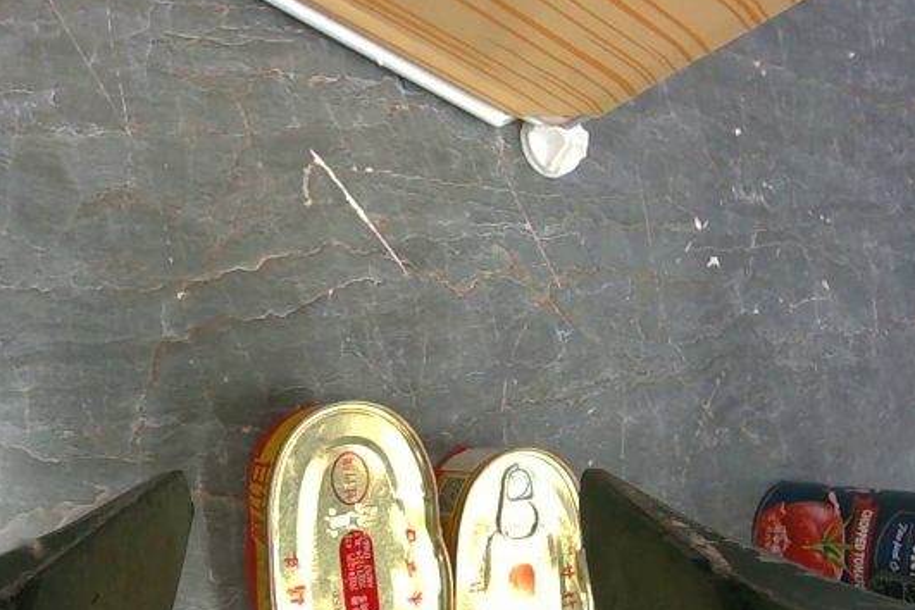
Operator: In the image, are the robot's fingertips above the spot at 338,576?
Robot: Yes.
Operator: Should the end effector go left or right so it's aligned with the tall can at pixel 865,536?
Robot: Aligning the TCP with the tall can at pixel 865,536 requires a shift to the right.
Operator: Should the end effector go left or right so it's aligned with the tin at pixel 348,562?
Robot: Aligning the TCP with the tin at pixel 348,562 requires a shift to the left.
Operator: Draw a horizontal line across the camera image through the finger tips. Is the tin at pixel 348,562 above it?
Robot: No.
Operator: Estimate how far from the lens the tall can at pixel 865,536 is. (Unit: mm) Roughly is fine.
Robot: The distance between the lens and the tall can at pixel 865,536 is 336 mm.
